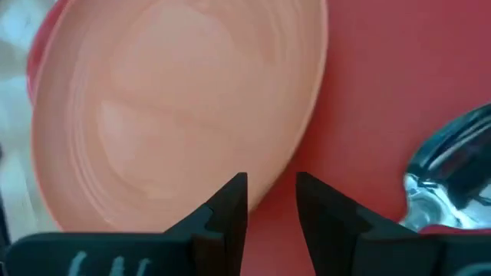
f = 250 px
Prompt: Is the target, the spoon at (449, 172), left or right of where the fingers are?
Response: Right.

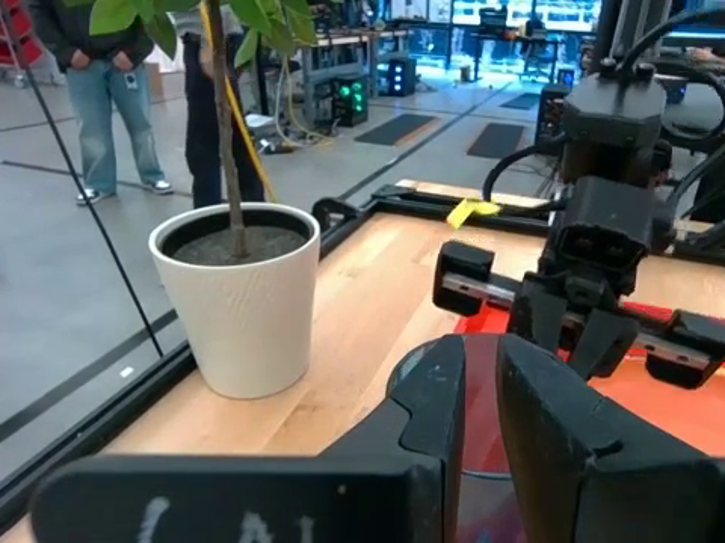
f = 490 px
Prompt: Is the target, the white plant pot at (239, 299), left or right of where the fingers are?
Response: Left.

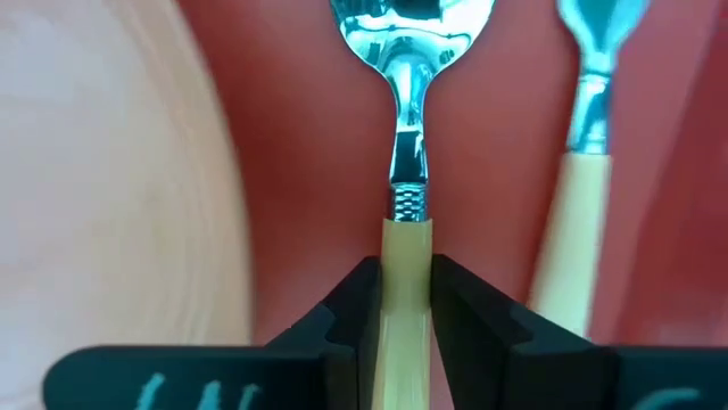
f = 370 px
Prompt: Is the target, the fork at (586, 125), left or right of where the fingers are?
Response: Right.

